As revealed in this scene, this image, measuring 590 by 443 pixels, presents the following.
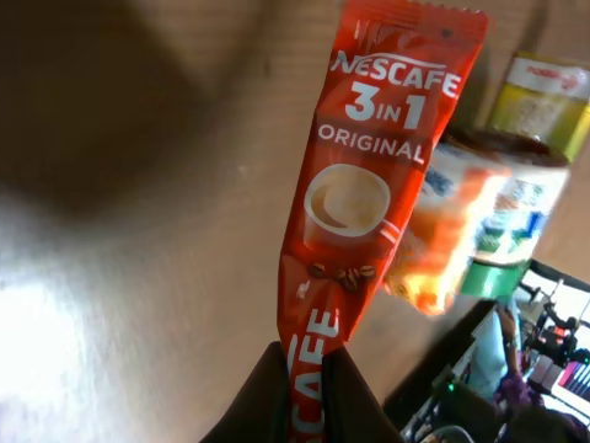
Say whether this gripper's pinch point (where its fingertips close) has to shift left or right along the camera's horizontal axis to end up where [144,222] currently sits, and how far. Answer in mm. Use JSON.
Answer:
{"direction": "left", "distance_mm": 42}

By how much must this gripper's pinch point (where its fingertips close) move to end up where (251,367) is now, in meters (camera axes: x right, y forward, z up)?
(-0.020, 0.091, -0.034)

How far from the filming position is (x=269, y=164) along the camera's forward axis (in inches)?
5.43

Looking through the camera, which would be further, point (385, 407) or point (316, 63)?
point (385, 407)

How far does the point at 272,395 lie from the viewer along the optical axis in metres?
0.069

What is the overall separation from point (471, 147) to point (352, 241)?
0.152 metres

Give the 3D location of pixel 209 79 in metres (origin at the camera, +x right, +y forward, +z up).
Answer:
(-0.023, 0.107, 0.038)

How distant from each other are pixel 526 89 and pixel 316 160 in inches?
9.65

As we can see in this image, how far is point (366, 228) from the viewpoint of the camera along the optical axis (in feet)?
0.267

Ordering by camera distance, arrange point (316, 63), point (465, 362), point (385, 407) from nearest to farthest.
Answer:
point (316, 63), point (385, 407), point (465, 362)

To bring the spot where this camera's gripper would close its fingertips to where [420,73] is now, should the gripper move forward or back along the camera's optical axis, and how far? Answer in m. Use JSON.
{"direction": "back", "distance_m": 0.018}

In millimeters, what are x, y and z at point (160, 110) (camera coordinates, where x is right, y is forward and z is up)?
(-34, 101, 28)

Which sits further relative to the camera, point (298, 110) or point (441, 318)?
point (441, 318)

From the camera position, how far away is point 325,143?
0.081 metres

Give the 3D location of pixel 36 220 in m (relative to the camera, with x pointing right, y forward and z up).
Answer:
(-0.058, 0.090, 0.000)

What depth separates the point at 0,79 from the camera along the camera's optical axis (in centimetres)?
7.5

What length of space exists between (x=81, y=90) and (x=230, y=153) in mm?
46

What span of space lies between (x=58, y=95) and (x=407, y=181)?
74mm

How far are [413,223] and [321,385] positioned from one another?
0.377 feet

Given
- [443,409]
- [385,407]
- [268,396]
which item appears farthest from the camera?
[443,409]

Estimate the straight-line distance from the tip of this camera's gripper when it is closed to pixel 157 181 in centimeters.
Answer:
6.0

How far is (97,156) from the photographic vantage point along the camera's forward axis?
0.309 feet

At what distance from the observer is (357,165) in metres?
0.080

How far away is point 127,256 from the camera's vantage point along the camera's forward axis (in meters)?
0.112

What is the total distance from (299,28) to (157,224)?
73 mm

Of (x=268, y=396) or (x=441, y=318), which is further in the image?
(x=441, y=318)

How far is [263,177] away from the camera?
13.9 centimetres
